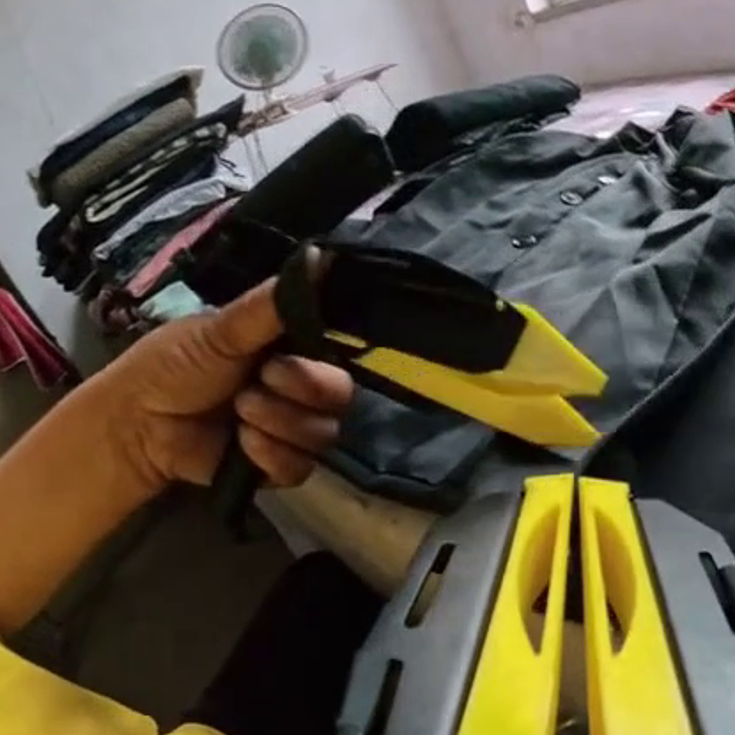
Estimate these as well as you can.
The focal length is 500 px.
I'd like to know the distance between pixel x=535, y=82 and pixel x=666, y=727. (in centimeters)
about 178.6 centimeters
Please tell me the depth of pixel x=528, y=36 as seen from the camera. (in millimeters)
about 2408 millimeters
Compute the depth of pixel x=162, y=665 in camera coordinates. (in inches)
about 58.6 inches
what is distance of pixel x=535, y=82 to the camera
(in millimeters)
about 1466 millimeters
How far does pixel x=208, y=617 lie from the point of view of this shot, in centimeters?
about 154.4 centimeters
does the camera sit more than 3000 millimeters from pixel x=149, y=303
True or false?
false
